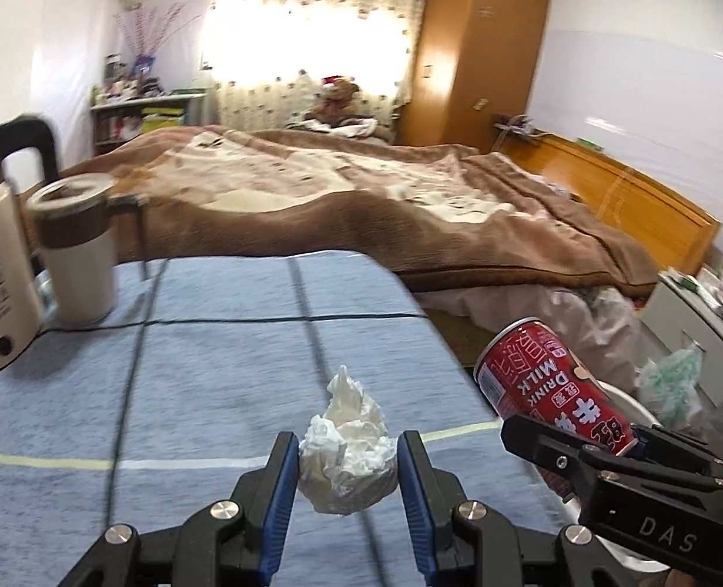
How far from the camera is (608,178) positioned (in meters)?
1.303

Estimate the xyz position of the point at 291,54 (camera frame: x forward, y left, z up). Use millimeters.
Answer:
(2185, 469, 1761)

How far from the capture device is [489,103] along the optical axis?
1.897 m

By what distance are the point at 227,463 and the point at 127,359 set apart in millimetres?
140

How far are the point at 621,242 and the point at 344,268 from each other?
1.065 metres

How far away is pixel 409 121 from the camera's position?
2.389 m

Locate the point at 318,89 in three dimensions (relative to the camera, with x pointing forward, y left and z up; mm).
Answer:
(2357, 294, 1525)

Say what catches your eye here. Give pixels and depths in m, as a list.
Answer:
- crumpled tissue [346, 467]: 0.095 m

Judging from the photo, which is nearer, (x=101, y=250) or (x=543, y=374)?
(x=543, y=374)

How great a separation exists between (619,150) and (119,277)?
1930 mm

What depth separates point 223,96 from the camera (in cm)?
219.0

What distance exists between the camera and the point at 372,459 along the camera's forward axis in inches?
3.92

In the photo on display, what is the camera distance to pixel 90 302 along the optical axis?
0.280 m

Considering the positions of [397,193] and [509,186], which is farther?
[509,186]

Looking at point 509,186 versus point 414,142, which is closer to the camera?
point 509,186

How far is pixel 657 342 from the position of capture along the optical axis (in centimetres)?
76.8

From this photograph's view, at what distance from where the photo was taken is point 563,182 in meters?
1.562

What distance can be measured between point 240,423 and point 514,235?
0.878 metres
